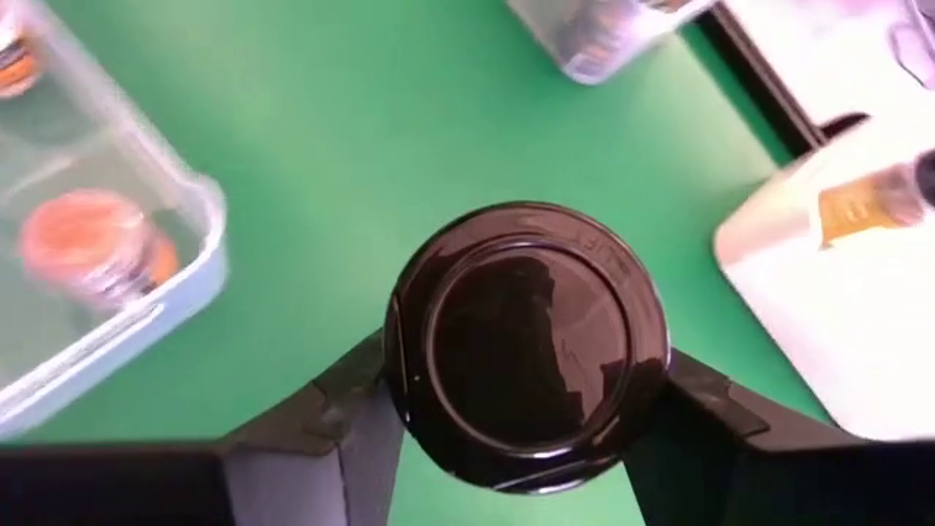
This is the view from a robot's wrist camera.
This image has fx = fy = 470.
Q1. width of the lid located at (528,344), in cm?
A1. About 5 cm.

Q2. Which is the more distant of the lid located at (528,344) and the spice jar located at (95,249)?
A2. Farther: the spice jar

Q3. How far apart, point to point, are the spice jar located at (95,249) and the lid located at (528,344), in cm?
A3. About 18 cm.

